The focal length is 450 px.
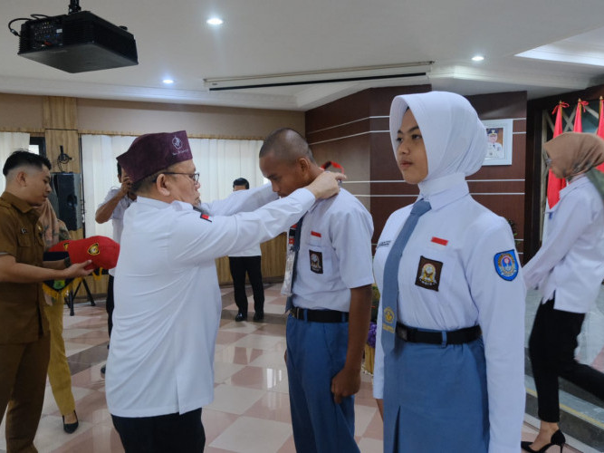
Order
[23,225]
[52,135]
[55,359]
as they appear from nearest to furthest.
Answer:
[23,225] < [55,359] < [52,135]

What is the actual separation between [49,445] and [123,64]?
7.96 feet

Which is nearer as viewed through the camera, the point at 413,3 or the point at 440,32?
the point at 413,3

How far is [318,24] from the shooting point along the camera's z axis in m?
4.14

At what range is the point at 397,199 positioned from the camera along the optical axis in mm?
6346

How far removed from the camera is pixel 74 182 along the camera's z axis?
217 inches

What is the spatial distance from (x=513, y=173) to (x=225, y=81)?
4.34m

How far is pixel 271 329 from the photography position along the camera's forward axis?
4778 mm

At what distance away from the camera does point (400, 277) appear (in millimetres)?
1171

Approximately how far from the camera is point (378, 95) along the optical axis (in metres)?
6.21

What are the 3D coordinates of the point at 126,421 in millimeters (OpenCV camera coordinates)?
(-511, 567, 1327)

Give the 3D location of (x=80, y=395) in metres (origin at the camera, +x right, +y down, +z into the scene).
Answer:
(-1.57, 1.20, 3.24)

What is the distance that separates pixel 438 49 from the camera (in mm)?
4977

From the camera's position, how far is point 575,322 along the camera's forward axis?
217 centimetres

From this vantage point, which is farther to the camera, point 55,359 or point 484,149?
point 55,359

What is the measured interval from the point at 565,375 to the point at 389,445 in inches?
58.4

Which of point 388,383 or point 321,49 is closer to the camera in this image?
point 388,383

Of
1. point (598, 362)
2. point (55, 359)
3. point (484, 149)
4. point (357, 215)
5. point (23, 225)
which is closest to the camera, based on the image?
point (484, 149)

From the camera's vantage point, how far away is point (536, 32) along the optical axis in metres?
4.44

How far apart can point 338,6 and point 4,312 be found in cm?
320

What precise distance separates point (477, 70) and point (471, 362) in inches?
216

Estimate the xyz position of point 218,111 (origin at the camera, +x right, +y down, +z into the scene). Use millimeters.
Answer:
(-1321, -1818, 7225)

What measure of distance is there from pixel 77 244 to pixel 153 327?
107 centimetres
